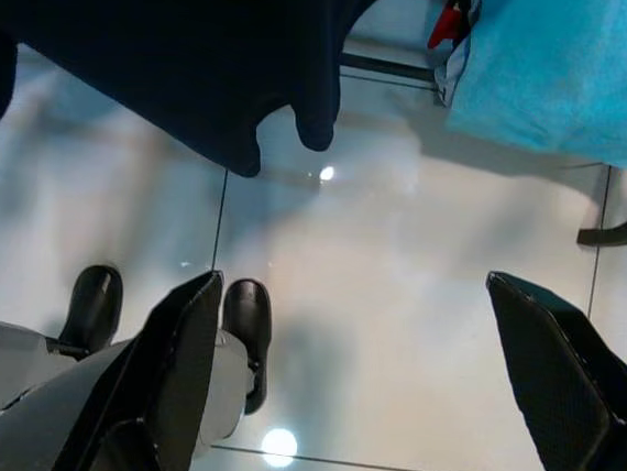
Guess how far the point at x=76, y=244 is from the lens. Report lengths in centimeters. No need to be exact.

63cm

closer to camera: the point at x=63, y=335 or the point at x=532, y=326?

the point at x=532, y=326

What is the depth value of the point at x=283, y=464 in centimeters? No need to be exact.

65cm

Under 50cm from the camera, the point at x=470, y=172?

nope

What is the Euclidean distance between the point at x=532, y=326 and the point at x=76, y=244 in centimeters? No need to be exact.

66cm

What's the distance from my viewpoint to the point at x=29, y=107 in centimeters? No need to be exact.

63cm

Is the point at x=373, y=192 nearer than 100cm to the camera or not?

yep

